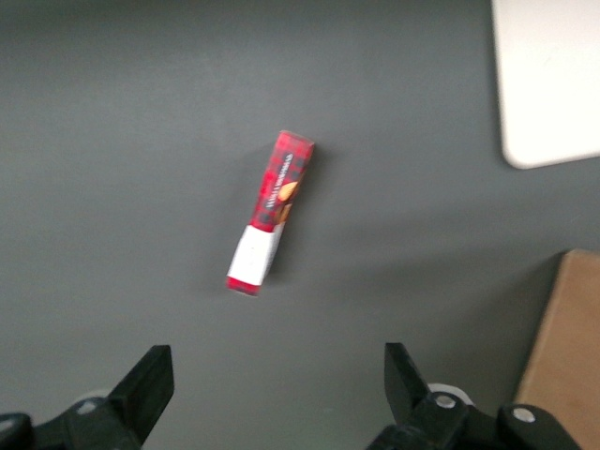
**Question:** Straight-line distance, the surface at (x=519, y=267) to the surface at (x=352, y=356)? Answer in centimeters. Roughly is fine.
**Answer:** 29 cm

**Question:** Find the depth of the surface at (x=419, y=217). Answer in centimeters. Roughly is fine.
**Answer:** The camera is 54 cm from the surface at (x=419, y=217).

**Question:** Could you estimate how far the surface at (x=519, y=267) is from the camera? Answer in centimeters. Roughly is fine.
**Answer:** Its depth is about 55 cm.

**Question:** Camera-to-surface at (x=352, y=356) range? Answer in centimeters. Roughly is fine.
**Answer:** About 59 cm.

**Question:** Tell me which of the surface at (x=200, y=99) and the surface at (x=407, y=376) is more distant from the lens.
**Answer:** The surface at (x=200, y=99).

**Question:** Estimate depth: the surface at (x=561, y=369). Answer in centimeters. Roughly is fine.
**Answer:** Close to 51 cm.

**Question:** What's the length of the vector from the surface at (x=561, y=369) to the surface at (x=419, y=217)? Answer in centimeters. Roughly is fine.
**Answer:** I'd say 29 cm.

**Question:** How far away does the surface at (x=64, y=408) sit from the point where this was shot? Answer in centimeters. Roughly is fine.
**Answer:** Estimated at 63 cm.

